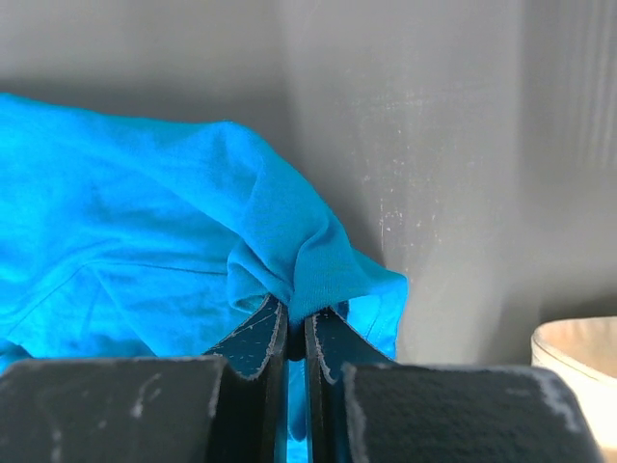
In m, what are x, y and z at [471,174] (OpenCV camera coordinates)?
(0.078, -0.029, 0.179)

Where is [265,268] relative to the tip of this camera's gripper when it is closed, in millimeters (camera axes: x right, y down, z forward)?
(-12, -8, -14)

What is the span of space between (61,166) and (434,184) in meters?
0.173

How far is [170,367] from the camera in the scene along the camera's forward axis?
33mm

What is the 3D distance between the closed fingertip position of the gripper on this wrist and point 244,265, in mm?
24

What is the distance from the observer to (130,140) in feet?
0.517

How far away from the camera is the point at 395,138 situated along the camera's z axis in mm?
174

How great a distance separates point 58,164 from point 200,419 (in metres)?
0.178

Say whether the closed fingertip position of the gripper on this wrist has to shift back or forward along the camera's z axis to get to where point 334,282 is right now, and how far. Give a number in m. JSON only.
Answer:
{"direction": "back", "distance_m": 0.026}

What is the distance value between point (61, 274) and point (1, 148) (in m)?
0.063

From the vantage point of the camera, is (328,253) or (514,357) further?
(514,357)

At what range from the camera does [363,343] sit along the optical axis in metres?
0.085

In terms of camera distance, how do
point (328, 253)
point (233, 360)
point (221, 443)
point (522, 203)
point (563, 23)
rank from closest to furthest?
point (221, 443), point (233, 360), point (328, 253), point (563, 23), point (522, 203)

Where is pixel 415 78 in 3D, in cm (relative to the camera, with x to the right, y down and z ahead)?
(4.7, -6.8, 16.4)

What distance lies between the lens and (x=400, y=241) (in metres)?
0.193

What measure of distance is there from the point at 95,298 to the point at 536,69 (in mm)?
233

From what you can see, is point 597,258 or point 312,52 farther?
point 597,258

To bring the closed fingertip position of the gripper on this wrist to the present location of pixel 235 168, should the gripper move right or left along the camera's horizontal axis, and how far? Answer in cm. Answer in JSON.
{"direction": "left", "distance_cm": 2.7}

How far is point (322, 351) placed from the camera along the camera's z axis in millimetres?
80

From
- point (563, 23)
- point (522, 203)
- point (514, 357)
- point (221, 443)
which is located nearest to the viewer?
point (221, 443)

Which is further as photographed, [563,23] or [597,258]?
[597,258]

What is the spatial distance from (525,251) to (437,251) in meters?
0.046

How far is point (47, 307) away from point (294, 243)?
14.4 cm

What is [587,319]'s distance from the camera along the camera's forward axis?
19.8 centimetres

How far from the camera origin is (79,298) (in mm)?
190

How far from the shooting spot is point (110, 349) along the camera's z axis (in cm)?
19.8

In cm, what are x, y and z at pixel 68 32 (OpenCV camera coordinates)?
(-10.2, -8.6, 15.9)
